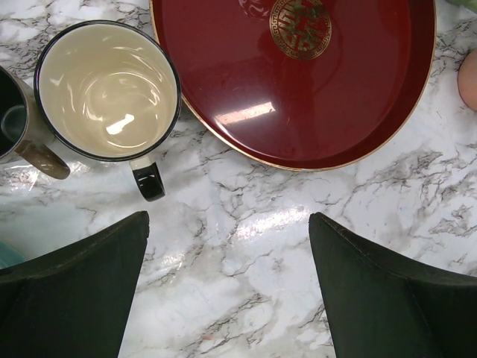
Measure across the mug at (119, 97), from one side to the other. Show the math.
Physical span ≈ 8.6 cm
Edges: (82, 153), (156, 44)
Apparent span = √((156 - 82)² + (153 - 44)²) = 132 px
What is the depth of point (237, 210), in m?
0.303
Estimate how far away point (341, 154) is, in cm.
31.9
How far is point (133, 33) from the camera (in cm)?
18.9
